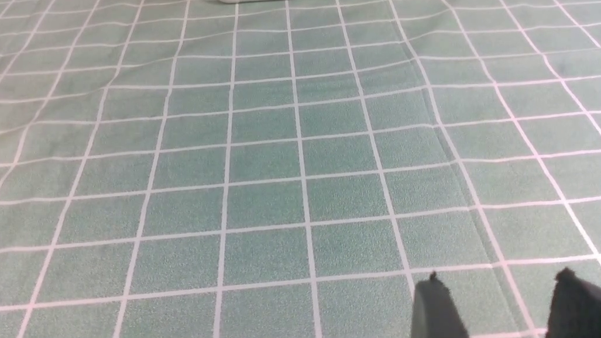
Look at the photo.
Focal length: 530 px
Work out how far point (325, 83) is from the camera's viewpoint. Around 16.0 in.
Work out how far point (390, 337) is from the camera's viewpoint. Around 9.4 in.
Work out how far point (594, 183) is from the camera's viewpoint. Around 11.7 in.
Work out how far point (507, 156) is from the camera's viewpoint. Around 12.6 in.
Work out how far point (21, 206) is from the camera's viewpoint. Around 13.0 in.
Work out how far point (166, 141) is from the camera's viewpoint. Around 14.7 in.
